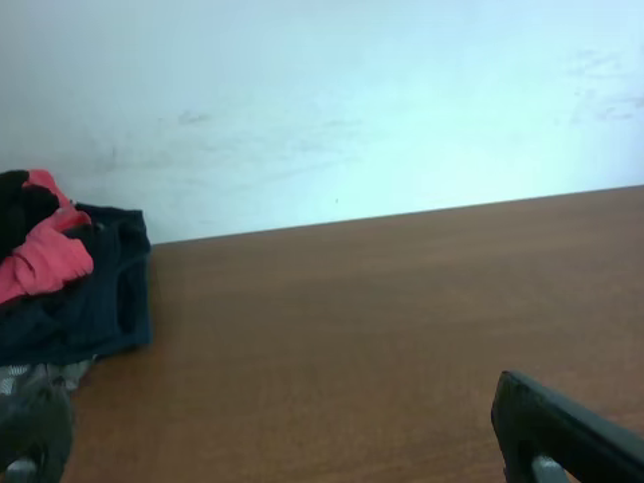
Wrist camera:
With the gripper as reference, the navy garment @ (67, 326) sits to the left.
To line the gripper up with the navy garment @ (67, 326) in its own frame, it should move 186 millimetres to the left and 156 millimetres down.
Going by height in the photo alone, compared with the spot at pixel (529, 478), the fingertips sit higher.
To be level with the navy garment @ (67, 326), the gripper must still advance 230 millimetres.
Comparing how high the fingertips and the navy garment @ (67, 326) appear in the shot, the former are lower.
